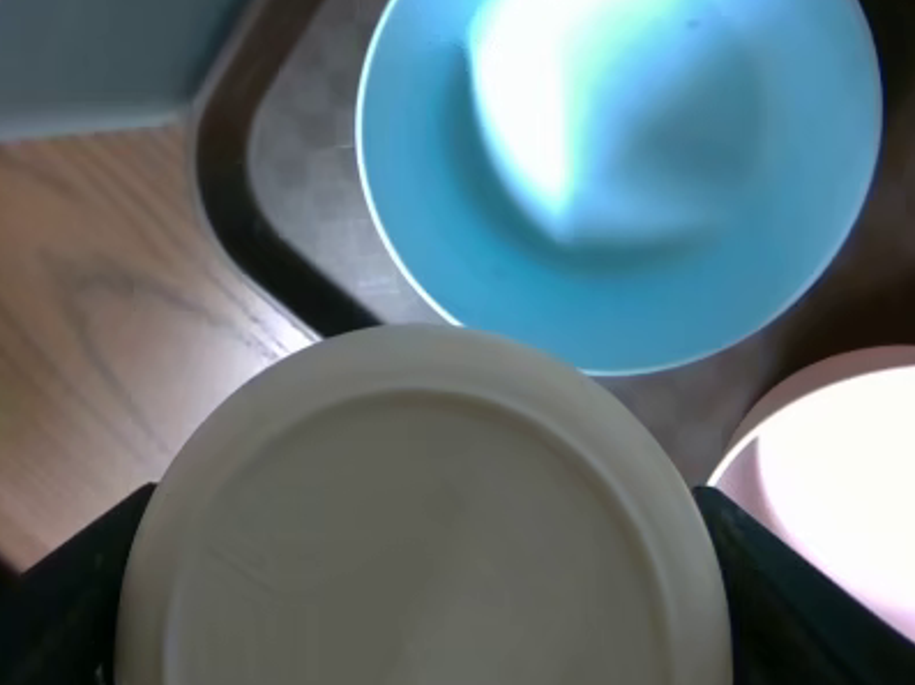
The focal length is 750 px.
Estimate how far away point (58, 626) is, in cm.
7.1
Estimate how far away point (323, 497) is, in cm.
7.1
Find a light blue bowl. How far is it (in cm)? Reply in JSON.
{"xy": [634, 305], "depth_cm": 21.1}
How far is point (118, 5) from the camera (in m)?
0.183
